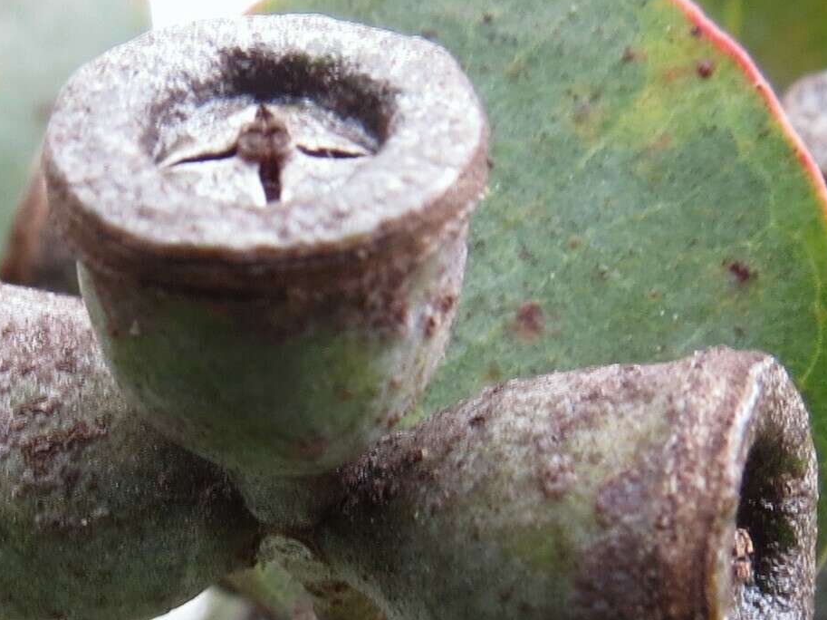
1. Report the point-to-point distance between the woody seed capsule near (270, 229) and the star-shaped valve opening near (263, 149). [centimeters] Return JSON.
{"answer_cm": 0.5}
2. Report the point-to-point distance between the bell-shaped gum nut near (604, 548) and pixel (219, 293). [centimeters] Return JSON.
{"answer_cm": 1.3}
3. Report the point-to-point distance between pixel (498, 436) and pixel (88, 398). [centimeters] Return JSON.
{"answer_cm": 1.2}
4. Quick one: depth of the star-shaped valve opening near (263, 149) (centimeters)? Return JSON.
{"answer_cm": 6.4}
